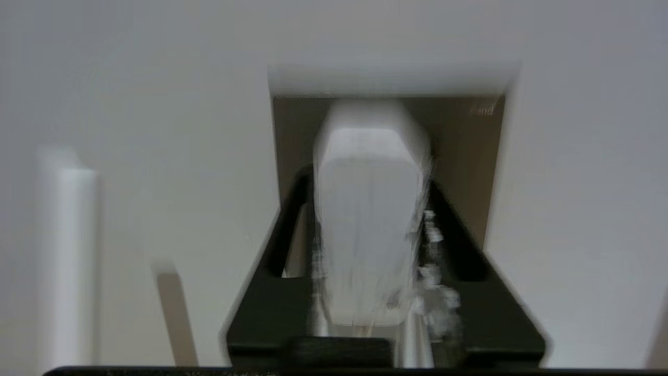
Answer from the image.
(1) Camera distance of the spot at pixel (171, 317)? Round it.
Solution: approx. 20 centimetres
(2) So is the spot at pixel (209, 136) further from the camera than 9.3 centimetres, would you say?
Solution: yes
(3) what depth is the spot at pixel (638, 155) at
Round it.
Solution: approx. 14 centimetres
(4) In this picture, how far from the camera is the spot at pixel (82, 49)? Round it.
Solution: approx. 16 centimetres
(5) the depth at the spot at pixel (303, 42)? Round it.
Solution: approx. 15 centimetres
(6) The spot at pixel (342, 48) — depth? Round it.
Solution: approx. 15 centimetres
(7) Find the depth of the spot at pixel (99, 47). Round it.
Solution: approx. 16 centimetres
(8) From the spot at pixel (171, 317), how far is the spot at pixel (342, 48)? Round it.
Solution: approx. 18 centimetres
